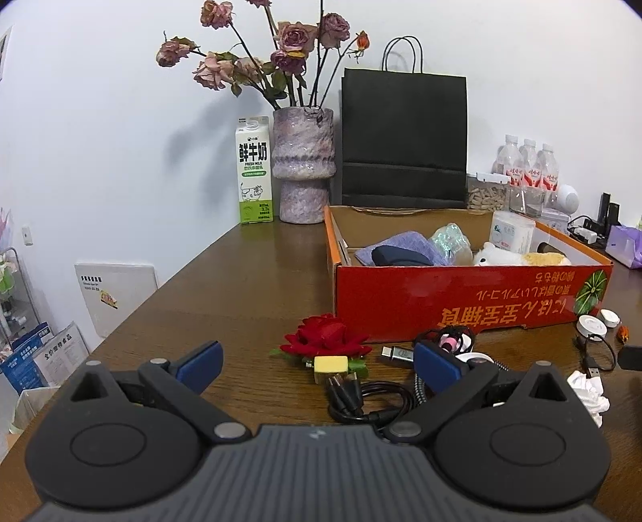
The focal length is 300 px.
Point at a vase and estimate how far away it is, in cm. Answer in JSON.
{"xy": [304, 166], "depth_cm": 56.2}
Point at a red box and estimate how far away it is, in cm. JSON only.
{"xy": [389, 303], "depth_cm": 22.6}
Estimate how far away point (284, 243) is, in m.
0.511
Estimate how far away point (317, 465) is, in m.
0.048
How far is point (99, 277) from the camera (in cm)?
87.4
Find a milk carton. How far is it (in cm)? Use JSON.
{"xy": [252, 166], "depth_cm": 59.8}
